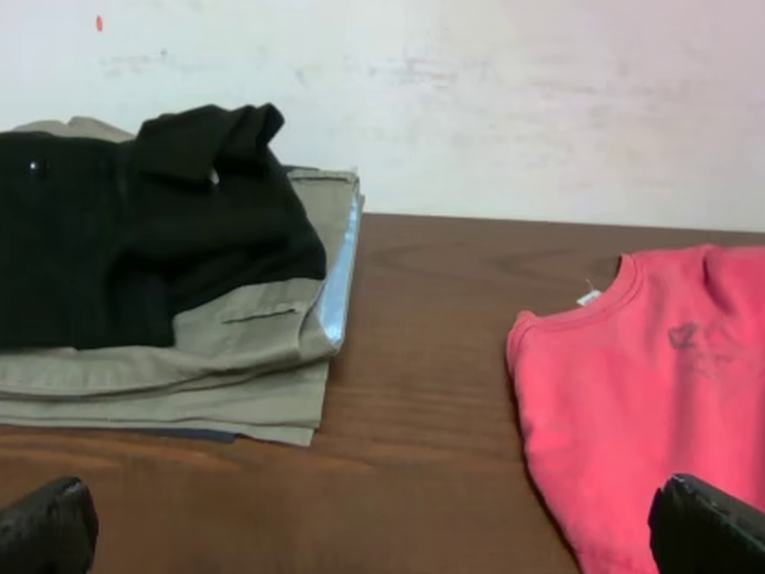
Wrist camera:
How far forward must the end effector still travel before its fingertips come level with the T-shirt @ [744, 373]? About 0.276 m.
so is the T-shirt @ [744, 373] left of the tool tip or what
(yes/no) No.
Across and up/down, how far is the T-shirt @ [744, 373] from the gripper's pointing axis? Right by 0.256 m / down by 0.155 m.
